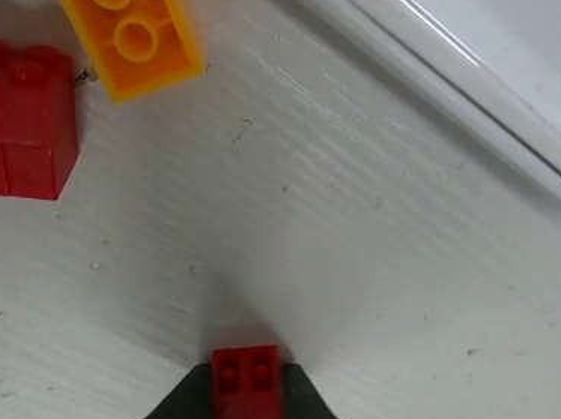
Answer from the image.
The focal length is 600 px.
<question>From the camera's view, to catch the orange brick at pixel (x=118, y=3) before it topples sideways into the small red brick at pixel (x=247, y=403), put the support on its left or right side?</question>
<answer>right</answer>
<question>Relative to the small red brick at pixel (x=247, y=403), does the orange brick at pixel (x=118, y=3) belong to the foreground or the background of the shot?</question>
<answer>the foreground</answer>
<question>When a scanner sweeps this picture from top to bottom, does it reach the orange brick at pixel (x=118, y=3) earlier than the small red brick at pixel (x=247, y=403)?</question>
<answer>yes</answer>
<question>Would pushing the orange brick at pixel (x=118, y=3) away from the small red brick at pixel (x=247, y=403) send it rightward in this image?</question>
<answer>no</answer>
